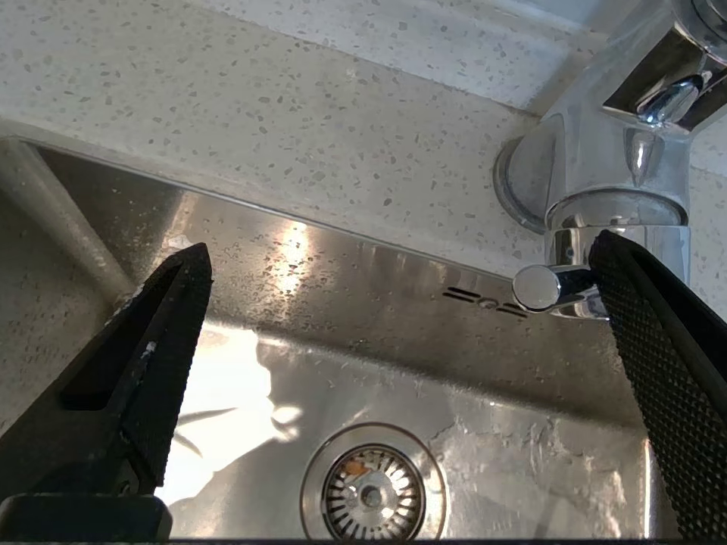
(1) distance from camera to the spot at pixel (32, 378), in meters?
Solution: Roughly 0.276 m.
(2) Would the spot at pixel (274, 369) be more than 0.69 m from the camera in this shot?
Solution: nope
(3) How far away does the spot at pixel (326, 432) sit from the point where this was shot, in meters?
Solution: About 0.411 m.
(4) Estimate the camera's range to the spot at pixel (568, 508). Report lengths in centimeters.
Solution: 42.2 cm from the camera.
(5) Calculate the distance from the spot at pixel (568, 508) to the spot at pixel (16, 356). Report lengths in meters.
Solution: Roughly 0.429 m.
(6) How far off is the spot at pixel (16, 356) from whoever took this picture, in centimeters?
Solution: It's roughly 25.5 cm from the lens.
